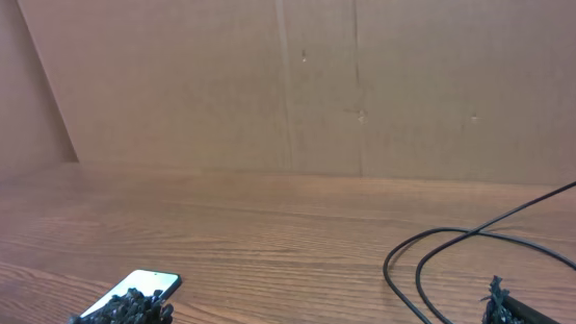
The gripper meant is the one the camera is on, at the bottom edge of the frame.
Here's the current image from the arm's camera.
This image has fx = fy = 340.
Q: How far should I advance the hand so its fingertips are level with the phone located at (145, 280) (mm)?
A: 251 millimeters.
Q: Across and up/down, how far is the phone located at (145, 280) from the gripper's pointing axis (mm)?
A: Left: 220 millimeters and down: 204 millimeters.
